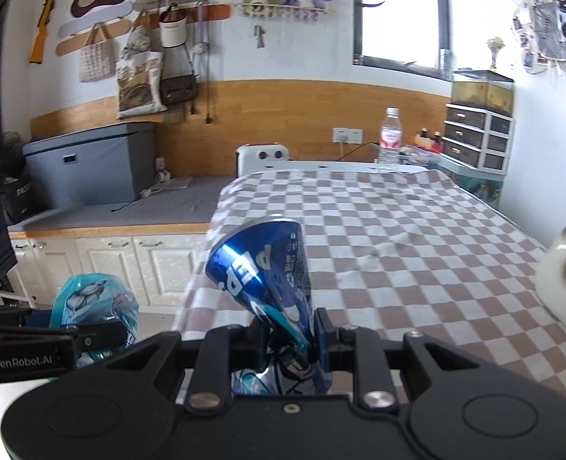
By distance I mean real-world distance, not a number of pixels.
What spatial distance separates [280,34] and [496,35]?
1128mm

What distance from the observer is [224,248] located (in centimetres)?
12.6

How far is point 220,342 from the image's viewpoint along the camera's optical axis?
0.274 feet

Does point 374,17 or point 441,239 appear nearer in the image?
point 441,239

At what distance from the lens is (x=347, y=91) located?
1.512 meters

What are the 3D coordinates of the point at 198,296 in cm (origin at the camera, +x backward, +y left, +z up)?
(-36.0, 10.6, -8.3)

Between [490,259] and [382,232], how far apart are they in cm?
21.1

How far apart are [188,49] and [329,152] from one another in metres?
0.992

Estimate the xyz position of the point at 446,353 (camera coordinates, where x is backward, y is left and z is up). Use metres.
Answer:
(-0.072, -0.048, -0.036)

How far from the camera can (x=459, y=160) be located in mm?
1249

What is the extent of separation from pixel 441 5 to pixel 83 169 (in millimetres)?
2322

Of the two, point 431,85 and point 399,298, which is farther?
point 431,85

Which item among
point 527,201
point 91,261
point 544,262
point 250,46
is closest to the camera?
point 544,262

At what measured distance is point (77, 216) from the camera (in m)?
1.212

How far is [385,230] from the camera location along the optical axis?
1.764ft

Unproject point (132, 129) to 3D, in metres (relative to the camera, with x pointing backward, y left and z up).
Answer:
(-1.239, 0.720, 0.482)

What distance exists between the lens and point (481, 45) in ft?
3.497

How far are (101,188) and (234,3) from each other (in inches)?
46.78

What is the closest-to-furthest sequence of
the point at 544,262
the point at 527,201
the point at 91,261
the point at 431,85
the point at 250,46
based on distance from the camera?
the point at 544,262 → the point at 527,201 → the point at 91,261 → the point at 250,46 → the point at 431,85

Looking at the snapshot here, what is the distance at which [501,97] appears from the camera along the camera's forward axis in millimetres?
1002

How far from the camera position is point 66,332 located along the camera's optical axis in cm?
12.3

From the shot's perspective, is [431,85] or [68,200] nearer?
[68,200]

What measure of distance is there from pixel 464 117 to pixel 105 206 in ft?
5.914
